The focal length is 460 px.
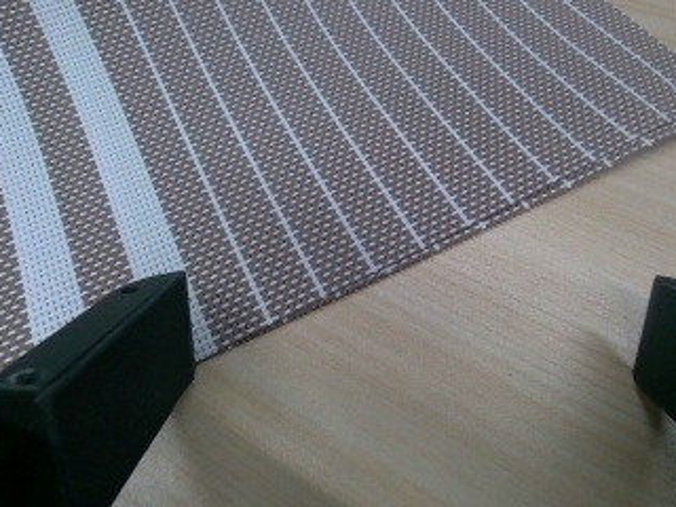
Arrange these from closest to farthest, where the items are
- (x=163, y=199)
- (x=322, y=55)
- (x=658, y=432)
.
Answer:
(x=658, y=432), (x=163, y=199), (x=322, y=55)

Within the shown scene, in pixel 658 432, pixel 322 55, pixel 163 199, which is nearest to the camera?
pixel 658 432

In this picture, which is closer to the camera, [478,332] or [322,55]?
[478,332]

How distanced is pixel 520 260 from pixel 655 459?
0.047 meters

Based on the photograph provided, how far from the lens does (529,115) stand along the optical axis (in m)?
0.126

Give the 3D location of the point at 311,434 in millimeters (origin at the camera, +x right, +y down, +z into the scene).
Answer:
(-5, 36, 91)

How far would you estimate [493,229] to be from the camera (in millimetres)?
110

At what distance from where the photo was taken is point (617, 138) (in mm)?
120

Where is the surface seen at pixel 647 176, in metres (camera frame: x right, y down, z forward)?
(0.081, -0.020, 0.114)

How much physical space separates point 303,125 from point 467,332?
71mm

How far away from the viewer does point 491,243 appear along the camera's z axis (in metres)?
0.108

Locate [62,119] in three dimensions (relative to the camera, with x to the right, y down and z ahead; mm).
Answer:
(-77, -38, 133)

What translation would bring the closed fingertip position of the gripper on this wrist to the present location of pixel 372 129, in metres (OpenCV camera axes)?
(-0.006, -0.040, 0.014)

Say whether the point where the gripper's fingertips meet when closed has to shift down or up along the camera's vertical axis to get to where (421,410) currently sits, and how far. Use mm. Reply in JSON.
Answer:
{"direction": "down", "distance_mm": 25}

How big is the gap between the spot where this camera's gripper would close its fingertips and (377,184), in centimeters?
2.5

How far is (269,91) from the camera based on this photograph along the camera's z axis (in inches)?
5.27

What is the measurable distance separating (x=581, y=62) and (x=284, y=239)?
0.105 m

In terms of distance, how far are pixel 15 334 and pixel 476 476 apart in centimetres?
10.2

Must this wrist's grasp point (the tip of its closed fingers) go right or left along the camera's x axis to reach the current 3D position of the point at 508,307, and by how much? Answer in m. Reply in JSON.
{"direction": "right", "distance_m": 0.022}

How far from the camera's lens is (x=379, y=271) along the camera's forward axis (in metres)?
0.106

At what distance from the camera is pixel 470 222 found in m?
0.111

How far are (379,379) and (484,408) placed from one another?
0.073 feet

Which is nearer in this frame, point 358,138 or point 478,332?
point 478,332

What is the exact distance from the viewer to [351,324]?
0.101 metres

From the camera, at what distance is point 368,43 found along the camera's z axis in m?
0.141

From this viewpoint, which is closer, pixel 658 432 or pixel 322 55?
pixel 658 432

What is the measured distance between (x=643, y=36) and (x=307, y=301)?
0.440ft
